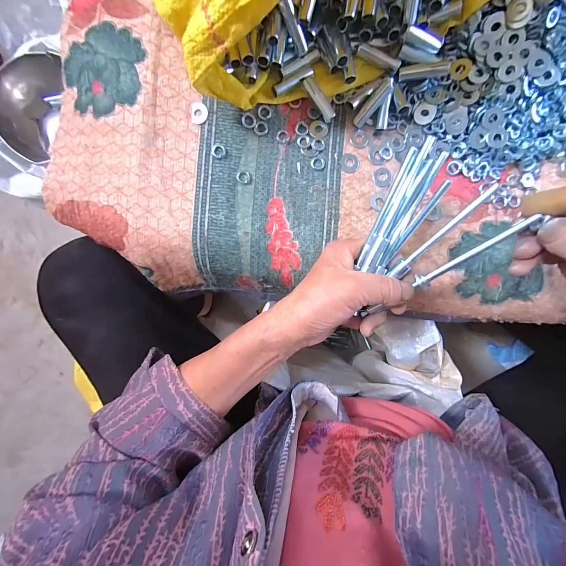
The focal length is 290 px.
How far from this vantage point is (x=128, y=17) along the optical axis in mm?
275

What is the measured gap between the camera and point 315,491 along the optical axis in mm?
212

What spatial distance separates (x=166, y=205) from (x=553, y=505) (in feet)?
1.676

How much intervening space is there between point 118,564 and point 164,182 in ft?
0.921

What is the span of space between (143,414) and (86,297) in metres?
0.117

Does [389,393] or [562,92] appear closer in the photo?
[562,92]

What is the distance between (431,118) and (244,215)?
204 mm

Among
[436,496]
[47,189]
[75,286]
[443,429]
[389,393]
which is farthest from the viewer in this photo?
[389,393]

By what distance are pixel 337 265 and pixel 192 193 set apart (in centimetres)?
15.7

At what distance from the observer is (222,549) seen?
0.570 ft

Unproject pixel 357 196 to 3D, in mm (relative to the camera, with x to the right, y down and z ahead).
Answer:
(74, -86, 287)

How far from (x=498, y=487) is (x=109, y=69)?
0.486 m

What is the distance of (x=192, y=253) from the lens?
0.283 meters

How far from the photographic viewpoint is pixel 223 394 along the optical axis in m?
0.252

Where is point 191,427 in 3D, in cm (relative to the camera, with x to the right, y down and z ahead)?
(-7.9, 12.5, 24.7)

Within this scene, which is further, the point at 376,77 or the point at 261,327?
the point at 376,77

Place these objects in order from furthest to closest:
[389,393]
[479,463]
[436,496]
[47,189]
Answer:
[389,393] → [47,189] → [479,463] → [436,496]

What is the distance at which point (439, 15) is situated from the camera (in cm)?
25.4

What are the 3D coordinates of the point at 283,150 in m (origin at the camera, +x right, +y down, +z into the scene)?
(0.001, -0.131, 0.282)

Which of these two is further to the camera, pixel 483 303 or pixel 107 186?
pixel 483 303

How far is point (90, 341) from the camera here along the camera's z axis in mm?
281

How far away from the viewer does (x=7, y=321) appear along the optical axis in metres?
0.692

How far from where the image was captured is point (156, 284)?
0.318 m
